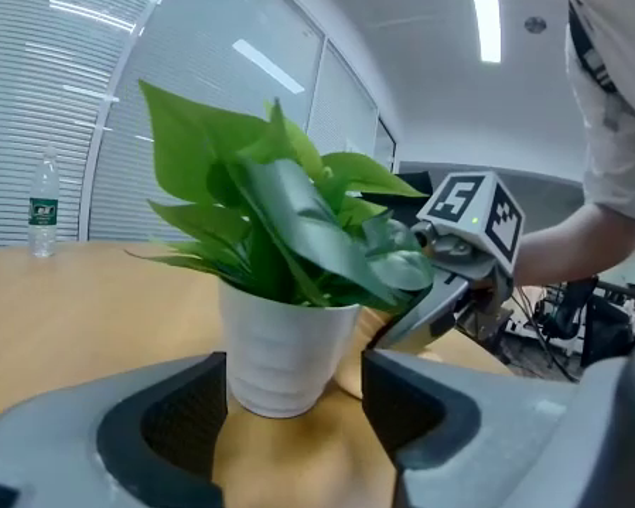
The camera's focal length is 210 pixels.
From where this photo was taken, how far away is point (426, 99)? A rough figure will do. Approximately 271 centimetres.
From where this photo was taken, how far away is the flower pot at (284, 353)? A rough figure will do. Approximately 11 centimetres.
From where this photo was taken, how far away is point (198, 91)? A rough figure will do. Approximately 71 centimetres.
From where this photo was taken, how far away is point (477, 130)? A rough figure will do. Approximately 238 centimetres.
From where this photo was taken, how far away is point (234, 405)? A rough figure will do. Approximately 13 centimetres.
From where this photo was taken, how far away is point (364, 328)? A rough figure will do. Approximately 16 centimetres.
